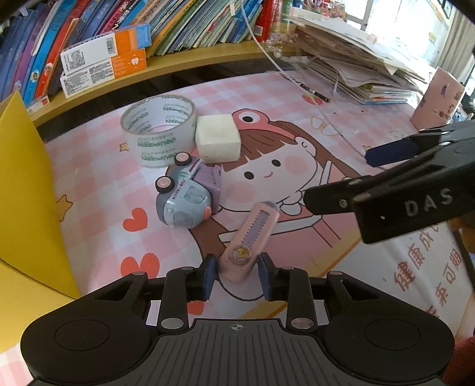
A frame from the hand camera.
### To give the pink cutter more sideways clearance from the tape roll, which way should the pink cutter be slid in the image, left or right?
right

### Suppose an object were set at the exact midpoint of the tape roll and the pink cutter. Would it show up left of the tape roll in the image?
no

